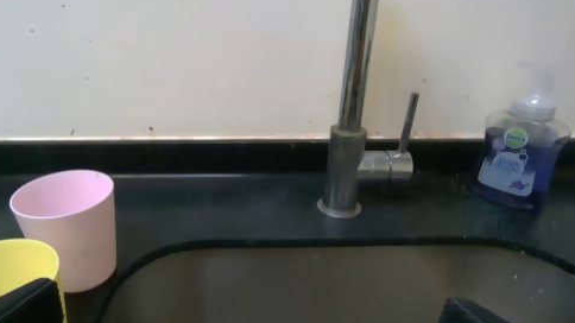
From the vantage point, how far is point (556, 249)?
1.321 ft

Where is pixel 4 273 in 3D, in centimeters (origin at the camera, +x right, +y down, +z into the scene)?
(-18.5, 7.3, 23.4)

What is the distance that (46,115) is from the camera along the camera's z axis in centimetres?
45.5

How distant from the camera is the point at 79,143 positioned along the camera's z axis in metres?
0.462

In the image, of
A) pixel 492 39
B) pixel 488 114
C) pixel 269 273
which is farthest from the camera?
pixel 488 114

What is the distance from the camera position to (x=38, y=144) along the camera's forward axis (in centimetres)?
45.5

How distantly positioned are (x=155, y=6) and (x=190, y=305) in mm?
327

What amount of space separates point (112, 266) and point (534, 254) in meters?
0.404

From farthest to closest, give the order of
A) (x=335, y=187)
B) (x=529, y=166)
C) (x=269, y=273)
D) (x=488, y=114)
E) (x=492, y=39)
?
(x=488, y=114), (x=492, y=39), (x=529, y=166), (x=335, y=187), (x=269, y=273)

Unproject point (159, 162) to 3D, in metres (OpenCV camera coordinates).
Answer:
(-0.163, 0.001, 0.485)

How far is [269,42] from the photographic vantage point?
0.457 metres

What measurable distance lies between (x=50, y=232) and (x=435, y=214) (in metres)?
0.384

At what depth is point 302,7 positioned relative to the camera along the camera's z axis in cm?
44.8

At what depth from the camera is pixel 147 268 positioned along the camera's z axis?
0.345 meters

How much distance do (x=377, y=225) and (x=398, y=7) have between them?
0.252 m

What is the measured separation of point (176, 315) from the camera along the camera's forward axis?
379 mm

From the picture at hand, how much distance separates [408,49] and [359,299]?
11.80 inches

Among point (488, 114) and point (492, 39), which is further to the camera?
point (488, 114)

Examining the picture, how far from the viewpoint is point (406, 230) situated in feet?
1.372

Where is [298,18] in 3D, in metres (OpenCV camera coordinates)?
(0.012, -0.163, 0.452)

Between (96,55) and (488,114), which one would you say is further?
(488,114)

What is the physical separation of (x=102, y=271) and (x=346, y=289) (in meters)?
0.244

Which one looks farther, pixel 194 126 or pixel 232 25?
pixel 194 126
